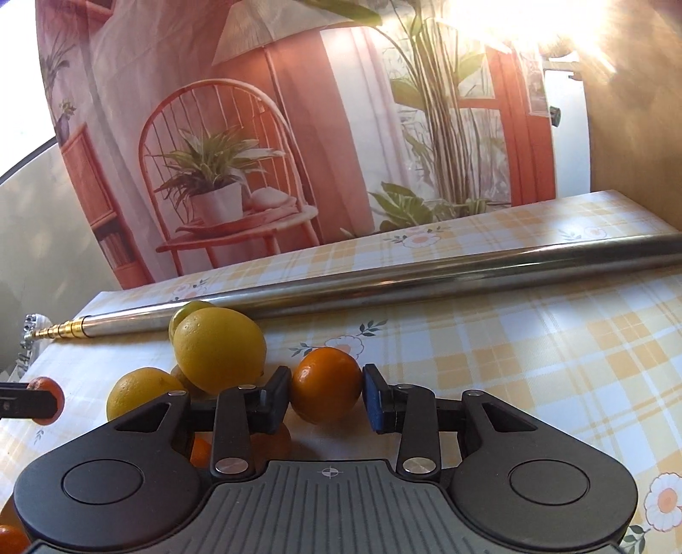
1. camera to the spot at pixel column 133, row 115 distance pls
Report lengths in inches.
Approx. 23.1 inches.
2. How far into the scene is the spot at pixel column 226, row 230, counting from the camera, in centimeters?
Approx. 74.2 centimeters.
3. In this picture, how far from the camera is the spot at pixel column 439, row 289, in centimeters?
Approx. 21.9 centimeters.
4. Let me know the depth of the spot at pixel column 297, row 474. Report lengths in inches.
Approx. 2.2 inches.
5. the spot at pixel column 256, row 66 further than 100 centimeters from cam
No.
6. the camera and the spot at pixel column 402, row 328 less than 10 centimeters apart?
No.
